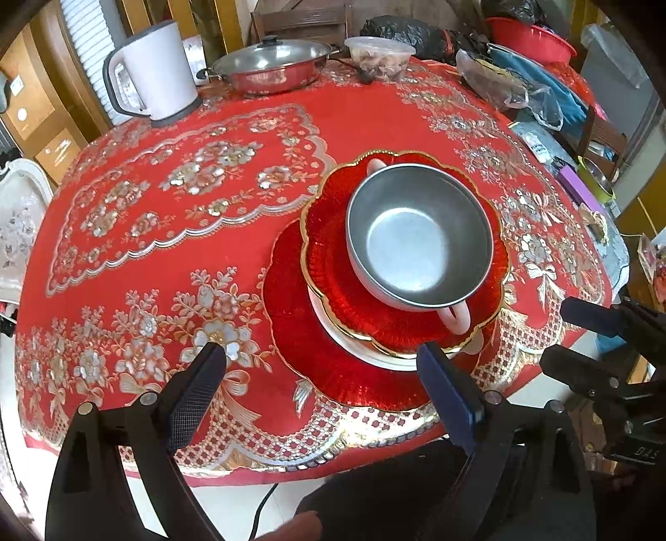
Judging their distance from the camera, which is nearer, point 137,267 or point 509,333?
point 509,333

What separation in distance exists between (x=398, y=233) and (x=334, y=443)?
0.608 ft

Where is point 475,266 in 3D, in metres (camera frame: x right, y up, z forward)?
(0.104, 0.005, 0.150)

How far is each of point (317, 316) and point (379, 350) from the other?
0.195 ft

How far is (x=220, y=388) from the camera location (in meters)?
0.212

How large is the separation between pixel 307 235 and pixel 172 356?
190 millimetres

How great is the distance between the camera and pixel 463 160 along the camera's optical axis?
0.335 meters

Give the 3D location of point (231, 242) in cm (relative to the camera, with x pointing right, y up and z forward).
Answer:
(-10.2, 3.5, 28.0)

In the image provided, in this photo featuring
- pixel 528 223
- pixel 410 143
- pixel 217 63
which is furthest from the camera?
pixel 217 63

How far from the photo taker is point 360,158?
19.1 centimetres

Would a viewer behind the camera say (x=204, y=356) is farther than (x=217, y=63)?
No

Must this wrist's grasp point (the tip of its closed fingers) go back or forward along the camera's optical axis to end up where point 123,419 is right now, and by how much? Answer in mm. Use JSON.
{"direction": "back", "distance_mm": 78}

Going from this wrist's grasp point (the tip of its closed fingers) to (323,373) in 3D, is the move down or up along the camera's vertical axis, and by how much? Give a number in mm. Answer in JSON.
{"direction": "down", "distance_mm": 37}

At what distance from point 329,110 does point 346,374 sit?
16.98 inches

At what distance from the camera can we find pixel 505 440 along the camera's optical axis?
0.149ft

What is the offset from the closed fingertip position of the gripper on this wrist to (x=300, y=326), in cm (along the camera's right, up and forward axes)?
(-1.5, -0.6, 6.0)

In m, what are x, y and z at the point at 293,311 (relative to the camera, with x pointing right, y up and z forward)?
(-0.021, -0.029, 0.196)

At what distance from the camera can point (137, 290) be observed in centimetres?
25.8

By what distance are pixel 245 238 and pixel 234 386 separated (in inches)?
6.31

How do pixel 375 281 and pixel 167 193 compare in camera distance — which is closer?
pixel 375 281

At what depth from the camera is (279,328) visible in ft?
0.621

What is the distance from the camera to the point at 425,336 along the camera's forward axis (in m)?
0.157

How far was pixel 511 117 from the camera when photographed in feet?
1.359

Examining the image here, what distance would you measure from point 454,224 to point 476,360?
107mm

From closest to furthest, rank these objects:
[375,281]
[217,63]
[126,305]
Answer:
[375,281], [126,305], [217,63]

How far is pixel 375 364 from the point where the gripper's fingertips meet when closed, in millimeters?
59

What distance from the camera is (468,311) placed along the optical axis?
157 millimetres
